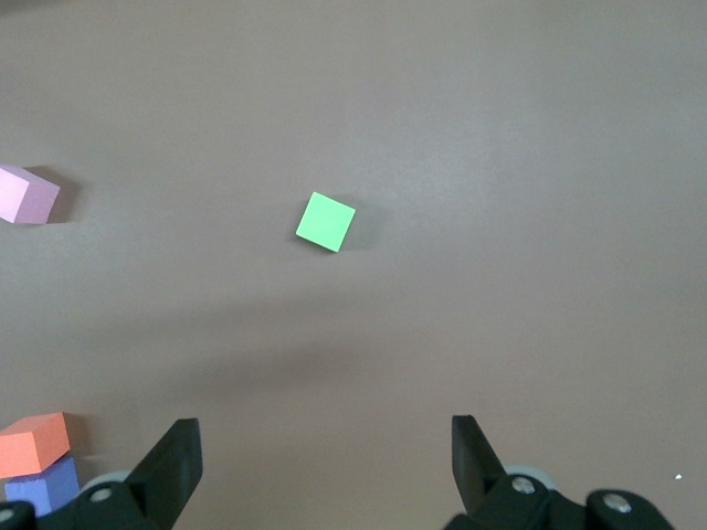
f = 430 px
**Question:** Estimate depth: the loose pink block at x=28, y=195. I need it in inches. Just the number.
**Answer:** 22.2

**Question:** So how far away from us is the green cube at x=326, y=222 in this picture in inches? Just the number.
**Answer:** 22.0

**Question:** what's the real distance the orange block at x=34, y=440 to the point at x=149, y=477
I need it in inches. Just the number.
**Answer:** 24.5

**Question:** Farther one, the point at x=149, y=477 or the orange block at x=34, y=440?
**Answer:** orange block at x=34, y=440

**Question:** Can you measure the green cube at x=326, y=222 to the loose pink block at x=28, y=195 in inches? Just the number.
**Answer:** 15.7

